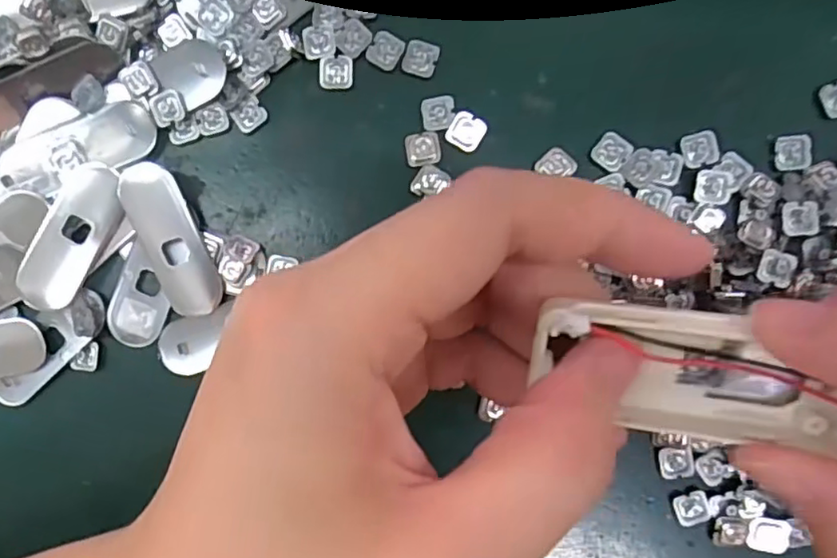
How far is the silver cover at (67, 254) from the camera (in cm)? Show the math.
Edges: (108, 166), (38, 310)
Actual span ≈ 5.1 cm
Span in pixels = √((108 − 38)² + (310 − 166)²) = 160 px
Focal length ≈ 620 px
Depth = focal length × actual span / span in pixels = 620 × 5.1 / 160 = 19.8 cm
